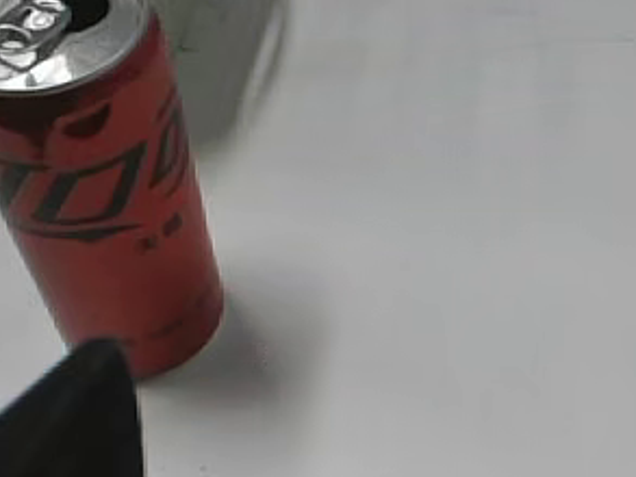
| closer to camera (the point at x=124, y=50 vs the point at x=435, y=66) | point at x=124, y=50 |
| closer to camera (the point at x=370, y=256 vs the point at x=79, y=280) | point at x=79, y=280 |
| closer to camera (the point at x=72, y=313 vs the point at x=556, y=18) | point at x=72, y=313 |
| viewer distance to the point at x=363, y=198 (cm) | 40.5 |
